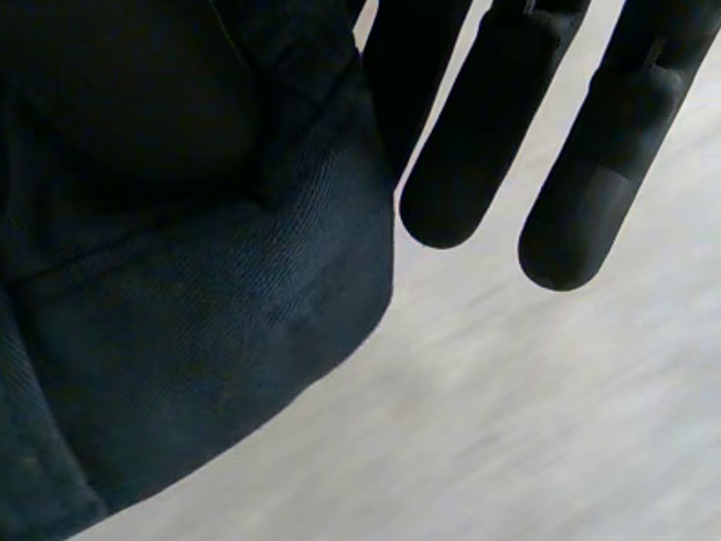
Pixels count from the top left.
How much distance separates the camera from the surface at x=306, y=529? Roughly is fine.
Around 53 cm.

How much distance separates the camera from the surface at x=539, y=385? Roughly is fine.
Around 60 cm.

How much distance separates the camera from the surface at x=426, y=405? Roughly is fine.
Around 57 cm.

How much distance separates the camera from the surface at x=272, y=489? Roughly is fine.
Around 53 cm.

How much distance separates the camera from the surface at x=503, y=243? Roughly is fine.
Around 61 cm.

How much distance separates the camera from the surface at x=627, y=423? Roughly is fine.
Around 61 cm.

